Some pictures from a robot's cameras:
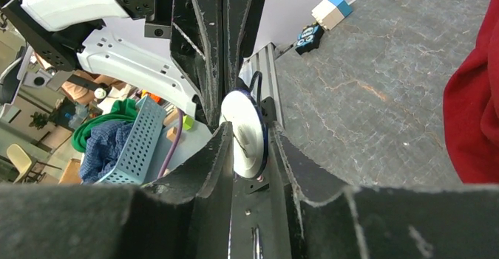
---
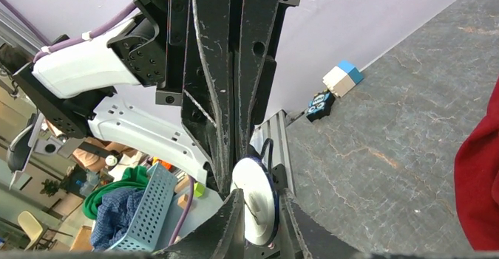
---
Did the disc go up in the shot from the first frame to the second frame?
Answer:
No.
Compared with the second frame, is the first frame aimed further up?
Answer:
No.
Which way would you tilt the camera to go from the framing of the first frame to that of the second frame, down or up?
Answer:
Up.
